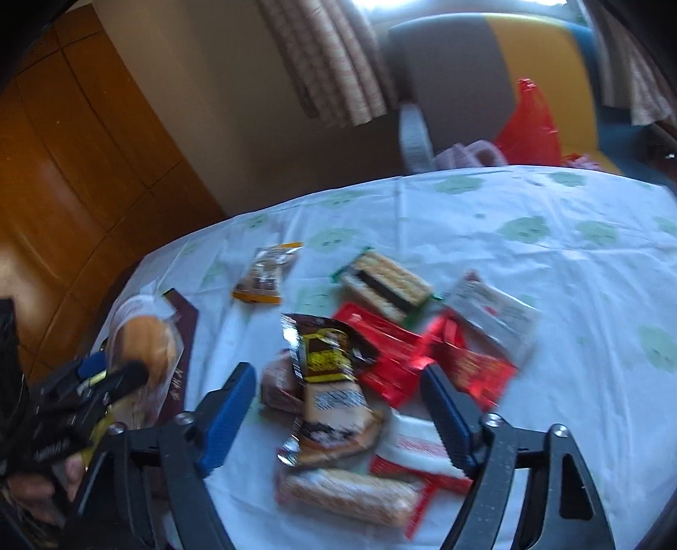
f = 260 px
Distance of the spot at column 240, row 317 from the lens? The spot at column 240, row 317 sits about 0.297 m away.
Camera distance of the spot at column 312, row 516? The depth is 0.135 m.
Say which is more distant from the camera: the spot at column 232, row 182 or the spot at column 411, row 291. The spot at column 232, row 182.
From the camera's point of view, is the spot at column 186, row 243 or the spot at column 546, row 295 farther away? The spot at column 186, row 243, I'd say.
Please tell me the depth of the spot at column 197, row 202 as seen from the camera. Approximately 1.555 m.
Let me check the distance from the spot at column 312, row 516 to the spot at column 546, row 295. They're about 0.258 m apart.
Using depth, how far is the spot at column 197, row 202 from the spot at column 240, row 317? Roughly 1.668 m in a straight line.
